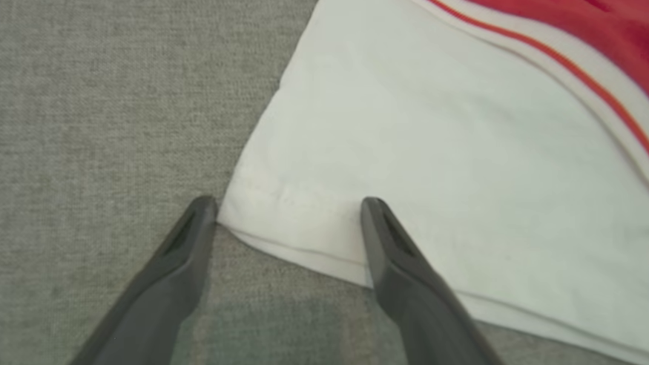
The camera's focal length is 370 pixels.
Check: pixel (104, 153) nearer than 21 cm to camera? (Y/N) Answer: Y
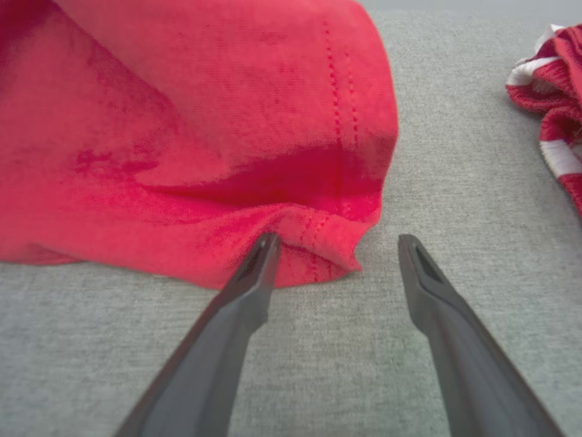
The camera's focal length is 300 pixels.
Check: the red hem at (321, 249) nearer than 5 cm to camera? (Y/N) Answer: N
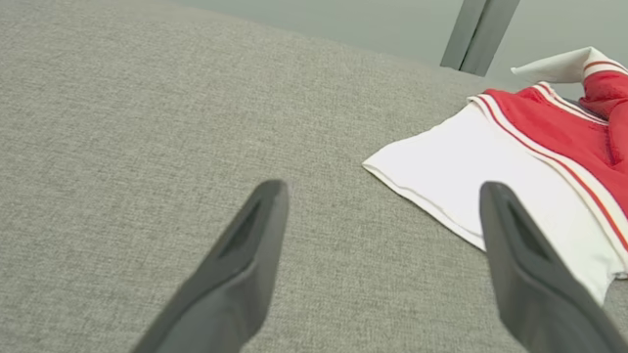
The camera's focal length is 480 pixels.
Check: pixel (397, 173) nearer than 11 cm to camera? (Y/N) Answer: N
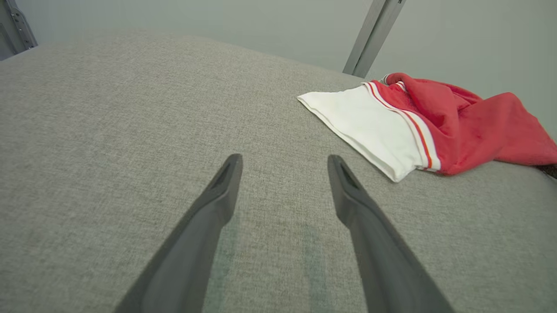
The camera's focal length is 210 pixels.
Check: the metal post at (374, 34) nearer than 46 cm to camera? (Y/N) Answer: N
